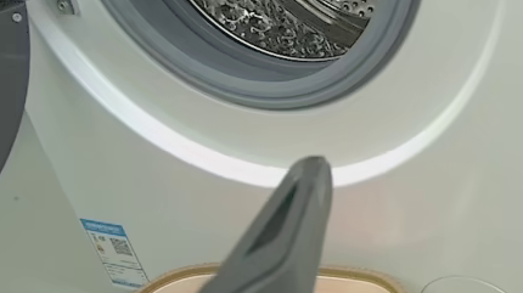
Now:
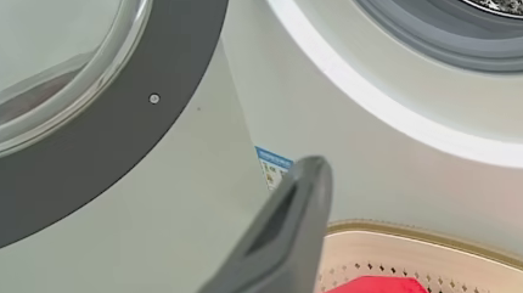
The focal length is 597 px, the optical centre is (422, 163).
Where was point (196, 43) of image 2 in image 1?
[1, 118]
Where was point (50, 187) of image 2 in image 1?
out of view
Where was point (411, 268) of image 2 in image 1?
out of view
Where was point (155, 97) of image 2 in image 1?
out of view
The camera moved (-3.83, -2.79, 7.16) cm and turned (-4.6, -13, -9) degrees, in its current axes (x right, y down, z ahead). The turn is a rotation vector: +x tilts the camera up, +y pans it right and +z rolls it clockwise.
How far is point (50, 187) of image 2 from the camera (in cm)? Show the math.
In image 1: out of view, so can't triangulate
Depth ≈ 43.3 cm
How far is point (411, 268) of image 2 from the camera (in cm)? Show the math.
In image 1: out of view, so can't triangulate
Depth ≈ 55.3 cm
